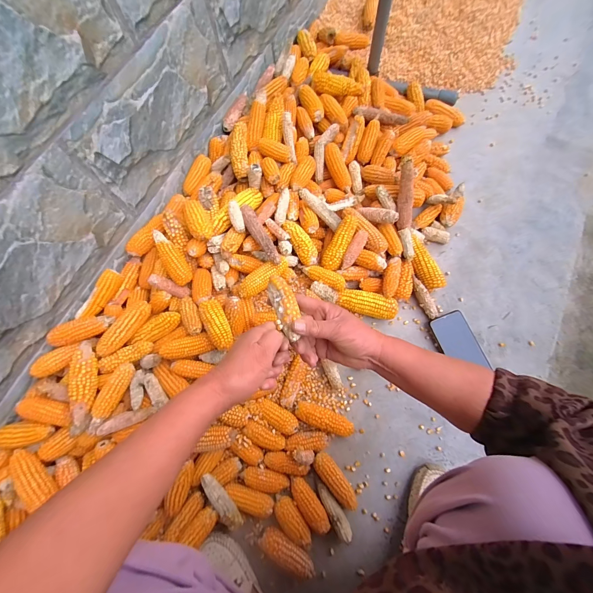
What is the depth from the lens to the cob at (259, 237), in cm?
61.8
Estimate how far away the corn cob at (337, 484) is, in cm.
54.4
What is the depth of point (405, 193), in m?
0.642
